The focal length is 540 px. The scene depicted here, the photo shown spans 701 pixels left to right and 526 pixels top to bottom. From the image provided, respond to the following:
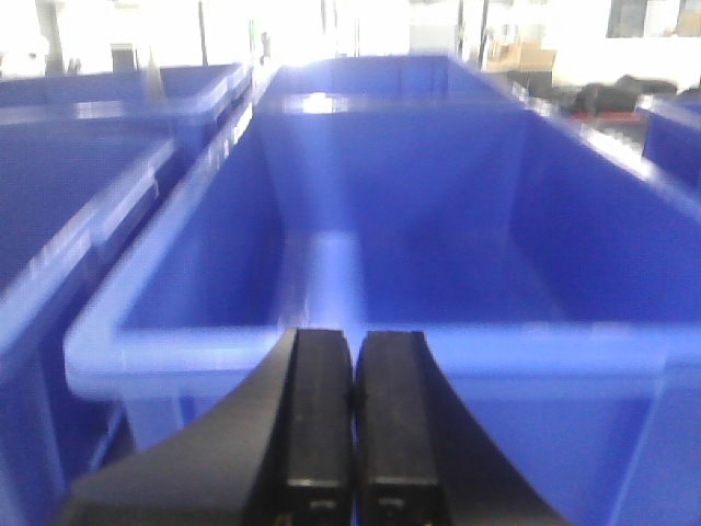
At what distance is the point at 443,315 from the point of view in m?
0.52

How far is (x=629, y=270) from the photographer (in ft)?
1.35

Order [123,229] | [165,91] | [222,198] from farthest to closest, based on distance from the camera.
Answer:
[165,91], [222,198], [123,229]

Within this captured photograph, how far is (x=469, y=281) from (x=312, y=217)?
20.8 centimetres

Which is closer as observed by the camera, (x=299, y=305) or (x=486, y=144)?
(x=299, y=305)

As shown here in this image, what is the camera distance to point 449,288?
0.57 metres

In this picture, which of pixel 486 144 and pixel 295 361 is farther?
pixel 486 144

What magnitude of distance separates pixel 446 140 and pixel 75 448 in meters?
0.48

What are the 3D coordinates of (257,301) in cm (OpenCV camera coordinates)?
(-8.0, 6.3, 53.5)

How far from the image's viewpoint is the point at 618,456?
247mm

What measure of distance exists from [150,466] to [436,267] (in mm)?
554

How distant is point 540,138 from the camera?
1.905 feet

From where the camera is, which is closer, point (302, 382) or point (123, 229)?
point (302, 382)

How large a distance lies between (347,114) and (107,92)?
15.65 inches

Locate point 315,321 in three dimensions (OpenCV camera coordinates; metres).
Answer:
(-0.021, 0.079, 0.515)

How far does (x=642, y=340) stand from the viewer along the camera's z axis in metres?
0.22

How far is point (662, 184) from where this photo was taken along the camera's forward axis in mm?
384

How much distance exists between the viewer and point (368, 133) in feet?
2.08

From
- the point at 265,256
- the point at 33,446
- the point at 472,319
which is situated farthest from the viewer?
the point at 265,256

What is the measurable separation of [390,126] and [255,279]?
9.45 inches

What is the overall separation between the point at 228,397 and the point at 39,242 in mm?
531

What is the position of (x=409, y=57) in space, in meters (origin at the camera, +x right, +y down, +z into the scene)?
(0.132, -0.338, 1.013)

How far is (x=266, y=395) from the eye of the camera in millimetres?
92
